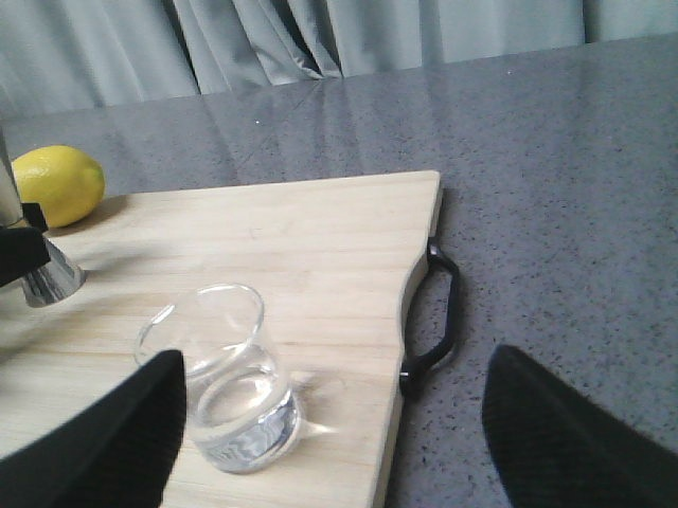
After the wrist spins the camera half a turn around its viewing axis, where would the lemon be relative to the black handle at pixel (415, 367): left or right?
right
With +z pointing forward from the camera, does the black handle have the lesser z coordinate compared with the lemon?
yes
If y counts upward from the bottom of the image, does max(y of the lemon, y of the black handle) equal the y of the lemon?
yes
Dragging both straight at the camera, does the lemon reach it before the black handle?
no
From the camera's view, a person staring at the lemon hears 'look at the black handle'. Which way do they turn, right or left?
right
